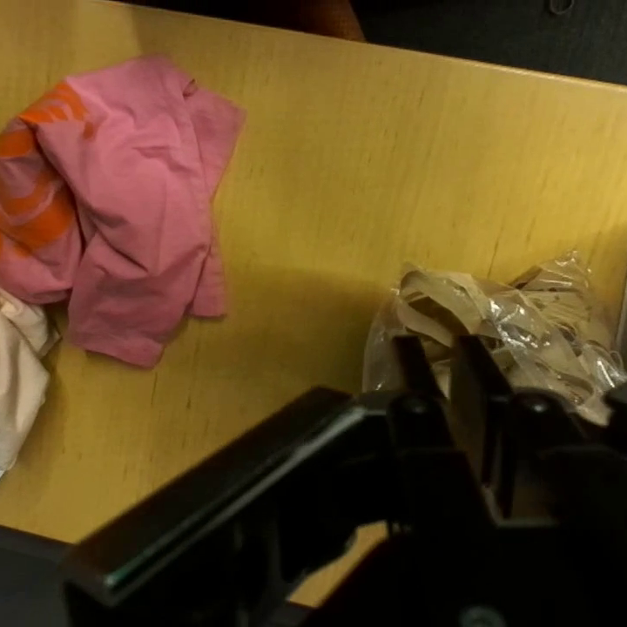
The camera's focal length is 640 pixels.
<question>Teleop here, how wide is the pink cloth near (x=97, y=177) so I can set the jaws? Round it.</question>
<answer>17 centimeters</answer>
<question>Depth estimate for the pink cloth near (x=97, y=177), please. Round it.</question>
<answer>42 centimeters</answer>
